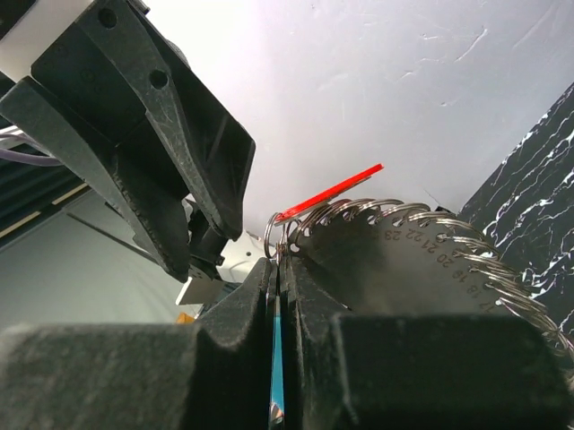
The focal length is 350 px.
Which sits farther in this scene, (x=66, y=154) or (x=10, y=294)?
(x=10, y=294)

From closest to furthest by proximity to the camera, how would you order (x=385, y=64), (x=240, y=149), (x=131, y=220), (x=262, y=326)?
(x=262, y=326) → (x=131, y=220) → (x=240, y=149) → (x=385, y=64)

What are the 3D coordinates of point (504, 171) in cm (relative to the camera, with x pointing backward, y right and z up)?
(-55.8, 34.6, 7.5)

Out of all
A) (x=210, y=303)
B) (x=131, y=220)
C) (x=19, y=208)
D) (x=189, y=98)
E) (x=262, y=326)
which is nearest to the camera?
(x=262, y=326)

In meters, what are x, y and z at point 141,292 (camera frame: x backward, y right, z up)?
(-2.826, -1.178, -0.597)

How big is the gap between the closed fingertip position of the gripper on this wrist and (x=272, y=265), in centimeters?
0.7

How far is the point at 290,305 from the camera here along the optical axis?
97mm

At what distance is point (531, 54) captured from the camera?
52.9cm

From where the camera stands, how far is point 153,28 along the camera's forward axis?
169mm

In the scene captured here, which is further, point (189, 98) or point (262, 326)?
point (189, 98)

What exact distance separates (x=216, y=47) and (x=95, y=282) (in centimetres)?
264.0

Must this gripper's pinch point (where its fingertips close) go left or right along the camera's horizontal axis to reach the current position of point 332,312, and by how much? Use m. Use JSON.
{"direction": "right", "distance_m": 0.019}

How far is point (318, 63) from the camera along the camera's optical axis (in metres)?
0.62

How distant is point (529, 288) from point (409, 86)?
0.38 m

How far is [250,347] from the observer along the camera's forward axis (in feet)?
0.22

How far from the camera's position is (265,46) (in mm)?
626

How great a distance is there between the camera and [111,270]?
9.415 feet

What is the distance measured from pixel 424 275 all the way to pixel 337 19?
1.796ft

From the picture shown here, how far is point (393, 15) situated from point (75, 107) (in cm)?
53.6

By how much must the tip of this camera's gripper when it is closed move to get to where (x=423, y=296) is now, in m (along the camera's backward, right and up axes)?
(-0.006, 0.068, -0.018)

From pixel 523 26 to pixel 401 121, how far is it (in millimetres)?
216

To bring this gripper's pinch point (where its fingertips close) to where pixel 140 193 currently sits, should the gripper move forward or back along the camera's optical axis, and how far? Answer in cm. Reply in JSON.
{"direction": "forward", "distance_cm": 2.4}

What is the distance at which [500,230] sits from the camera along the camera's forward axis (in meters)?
0.49

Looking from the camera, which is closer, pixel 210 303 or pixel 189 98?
pixel 189 98

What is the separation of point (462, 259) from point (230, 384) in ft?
0.44

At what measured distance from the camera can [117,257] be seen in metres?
2.98

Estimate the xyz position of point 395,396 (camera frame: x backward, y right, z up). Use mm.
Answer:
(-30, 9, -15)
